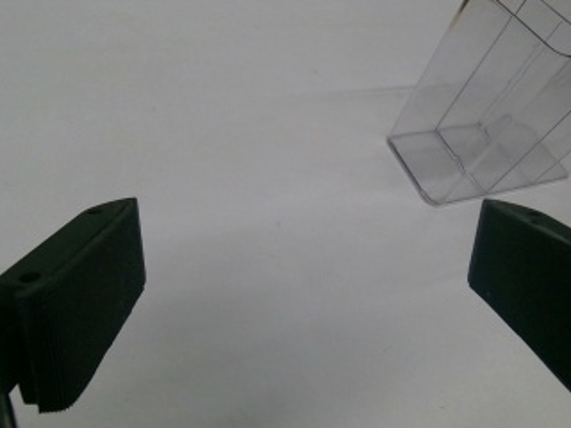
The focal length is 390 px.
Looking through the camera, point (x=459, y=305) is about 19.6 cm away.
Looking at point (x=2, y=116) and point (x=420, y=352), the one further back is point (x=2, y=116).
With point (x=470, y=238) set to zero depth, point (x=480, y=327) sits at -3.2 cm.
